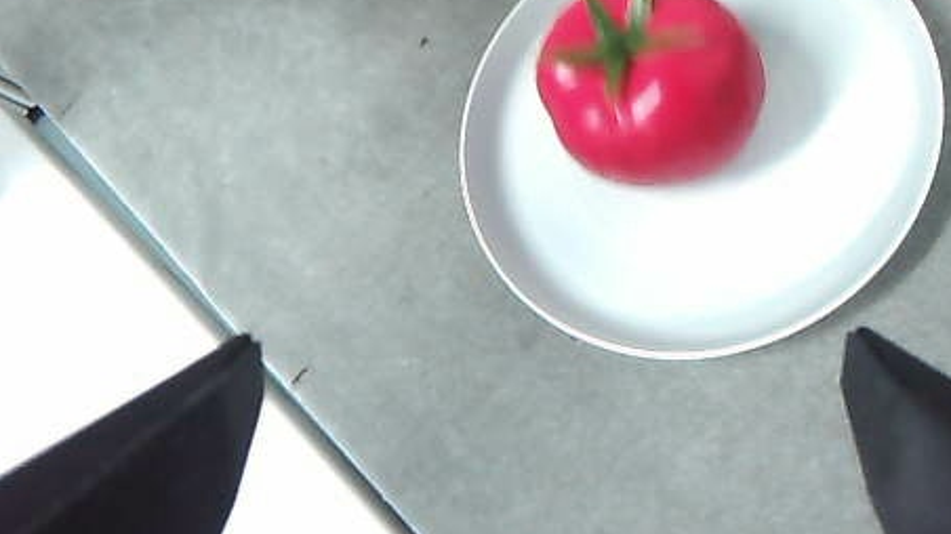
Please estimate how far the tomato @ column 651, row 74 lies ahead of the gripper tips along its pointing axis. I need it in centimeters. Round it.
Still 21 cm.
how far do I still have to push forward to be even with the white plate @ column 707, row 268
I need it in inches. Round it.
8 in in the pointing direction.
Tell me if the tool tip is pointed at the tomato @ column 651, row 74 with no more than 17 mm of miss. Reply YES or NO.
NO
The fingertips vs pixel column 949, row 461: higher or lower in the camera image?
In the camera image, the fingertips appear higher than pixel column 949, row 461.
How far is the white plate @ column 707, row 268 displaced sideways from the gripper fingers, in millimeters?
57 mm right, approximately.
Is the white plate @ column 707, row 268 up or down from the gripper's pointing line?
Go down.
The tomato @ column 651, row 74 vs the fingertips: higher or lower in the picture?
The tomato @ column 651, row 74 is higher in the picture.
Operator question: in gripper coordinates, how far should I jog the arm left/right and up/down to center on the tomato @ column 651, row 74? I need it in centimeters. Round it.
You'd move 3 cm right and 3 cm down.
